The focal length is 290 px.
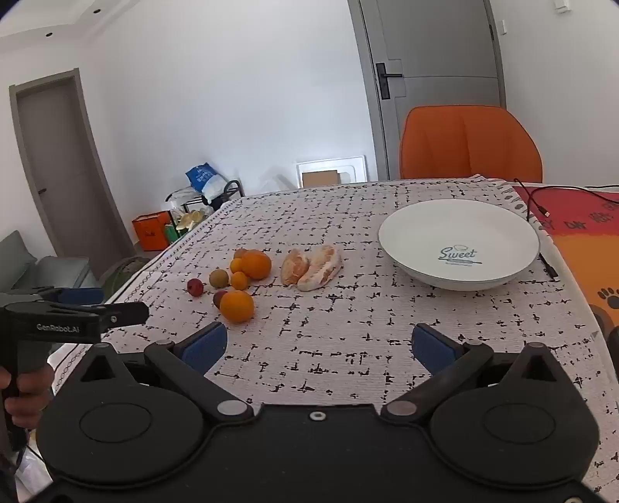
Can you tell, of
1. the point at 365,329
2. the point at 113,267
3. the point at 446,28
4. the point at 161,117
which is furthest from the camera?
the point at 113,267

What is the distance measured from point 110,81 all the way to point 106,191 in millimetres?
1058

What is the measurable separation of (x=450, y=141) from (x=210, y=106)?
1.739 meters

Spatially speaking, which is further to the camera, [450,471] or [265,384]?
[265,384]

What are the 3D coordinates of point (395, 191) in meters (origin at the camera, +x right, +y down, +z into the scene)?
(0.156, -0.131, 0.563)

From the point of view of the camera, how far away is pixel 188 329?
1.036 feet

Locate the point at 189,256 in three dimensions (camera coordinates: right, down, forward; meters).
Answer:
(-0.229, 0.001, 0.482)

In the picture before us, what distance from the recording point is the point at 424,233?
383 millimetres

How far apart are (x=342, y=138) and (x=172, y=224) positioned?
153.9cm

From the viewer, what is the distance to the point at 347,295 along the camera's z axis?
12.67 inches

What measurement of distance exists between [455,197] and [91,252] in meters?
2.858

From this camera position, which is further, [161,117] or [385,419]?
[161,117]

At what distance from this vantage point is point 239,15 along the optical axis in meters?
1.389

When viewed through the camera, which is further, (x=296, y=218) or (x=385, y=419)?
(x=296, y=218)

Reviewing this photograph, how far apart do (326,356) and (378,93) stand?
1.708 meters

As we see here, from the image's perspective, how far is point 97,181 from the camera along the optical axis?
205.9 cm

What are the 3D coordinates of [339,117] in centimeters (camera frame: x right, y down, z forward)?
(13.7, -87.0, 167.9)

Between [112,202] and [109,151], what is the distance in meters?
0.497

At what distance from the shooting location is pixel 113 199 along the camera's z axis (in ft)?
7.315

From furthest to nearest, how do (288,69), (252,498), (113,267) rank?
(113,267) > (288,69) > (252,498)

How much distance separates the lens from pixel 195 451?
0.132 ft

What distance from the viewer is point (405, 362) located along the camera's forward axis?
0.744ft

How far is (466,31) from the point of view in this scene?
3.799 ft
